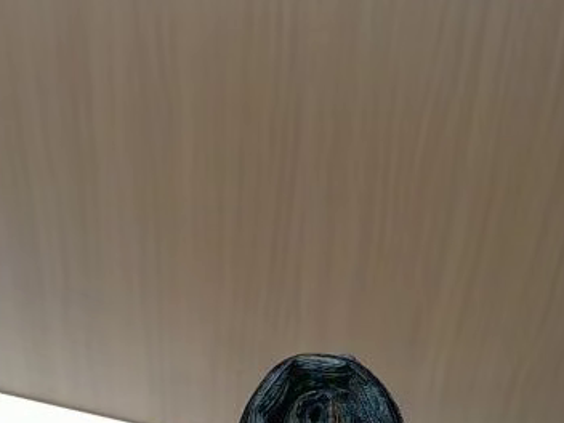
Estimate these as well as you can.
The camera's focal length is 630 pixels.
Of the spot at (423, 23) and the spot at (209, 231), the one sitting further away is the spot at (209, 231).
Measured in 3D, the distance from the spot at (159, 197) to the spot at (527, 183) is 27.6 centimeters.
The distance from the spot at (209, 231) to the spot at (527, 116) is 24.9 centimeters.
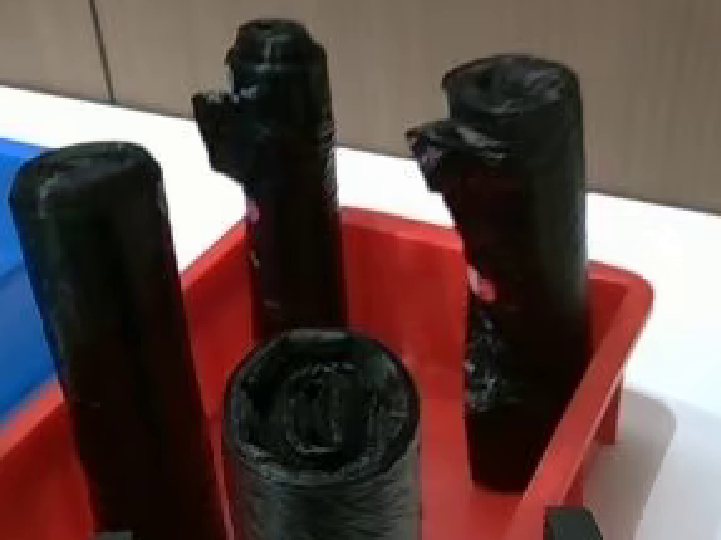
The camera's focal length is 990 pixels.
Of the spot at (252, 51) and the spot at (116, 415), the one sitting further away is the spot at (252, 51).
Measured in 3D, the distance from the spot at (116, 415) to the spot at (666, 312) is 28.6 centimeters.
The distance from the spot at (222, 119) to the spot at (631, 435) is 21.3 centimeters.
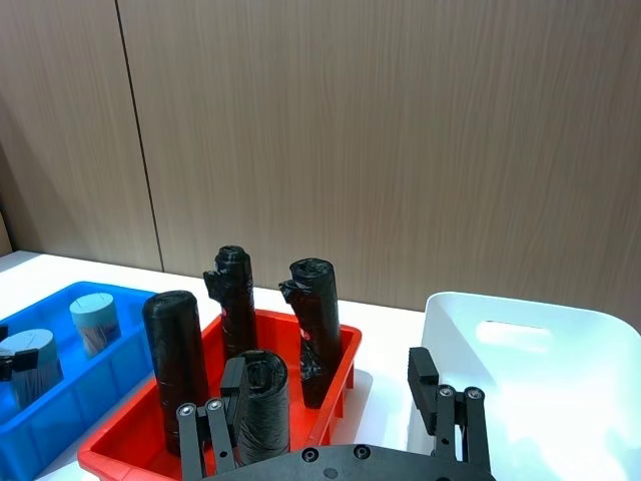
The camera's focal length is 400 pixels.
Of the spot at (374, 128) and the spot at (61, 107), the one sitting further away is the spot at (61, 107).
Measured in 3D, the distance from the spot at (165, 84) to the spot at (155, 436) is 50.5 centimeters.
The distance from the spot at (632, 309) to the spot at (374, 128) is 43.1 centimeters.
